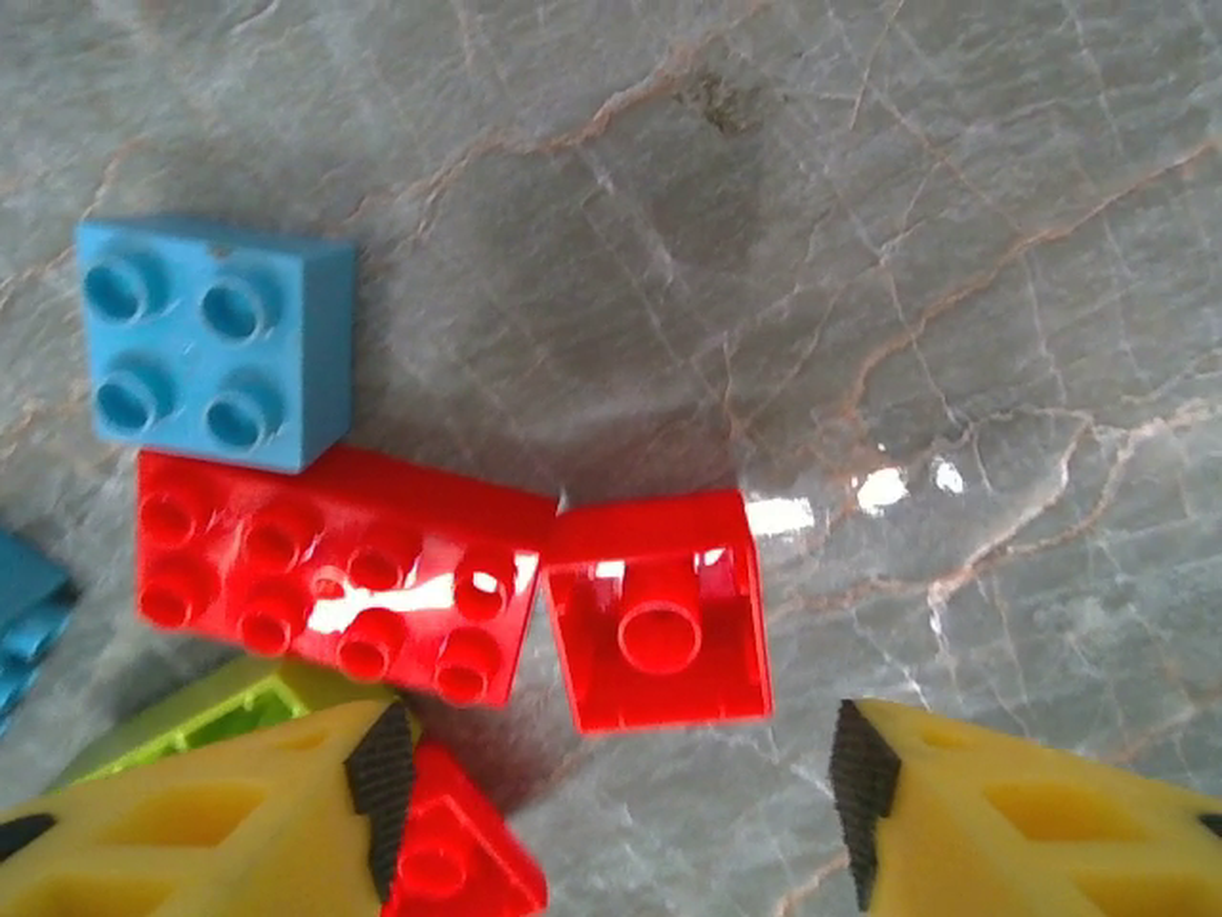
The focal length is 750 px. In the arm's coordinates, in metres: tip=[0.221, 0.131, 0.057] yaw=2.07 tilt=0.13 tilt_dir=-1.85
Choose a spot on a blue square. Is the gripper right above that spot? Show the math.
Blue square: pixel (218, 325)
Where the gripper would land: (635, 626)
Offset right in the image ≈ -0.058 m
Offset up in the image ≈ 0.046 m
Image right, in the arm's axes = (cos(yaw), sin(yaw)) = (cos(2.07), sin(2.07)) = (-0.479, 0.878)
Image up, in the arm's axes = (-sin(yaw), cos(yaw)) = (-0.878, -0.479)
Move = offset right × image right + offset up × image up = -0.058 × (-0.479, 0.878) + 0.046 × (-0.878, -0.479) = (-0.013, -0.073) m
New position = tip + move = (0.221, 0.131) + (-0.013, -0.073) = (0.208, 0.058) m
Length of the move = √((-0.013)² + (-0.073)²) = 0.074 m
Lined up (within 0.02 m)? 0.074 ≥ 0.02, so no
